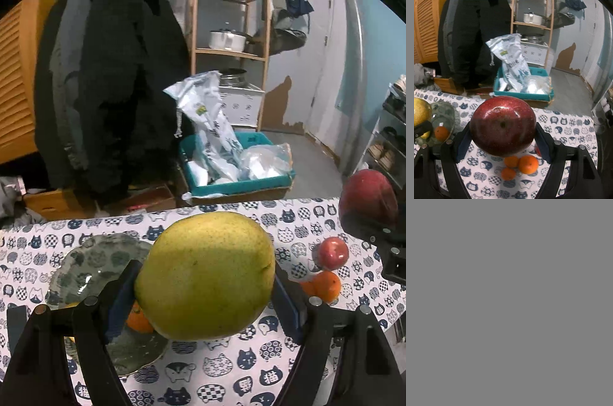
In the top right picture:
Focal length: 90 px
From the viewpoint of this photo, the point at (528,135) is 9.2 cm away.
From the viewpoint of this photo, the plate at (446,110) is 37.0 cm away.
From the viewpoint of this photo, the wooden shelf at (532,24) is 50.8 cm away.
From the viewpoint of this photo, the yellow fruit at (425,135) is 24.1 cm away.
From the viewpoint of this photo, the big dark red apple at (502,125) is 8.8 cm away.
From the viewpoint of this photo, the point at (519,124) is 9.1 cm away.
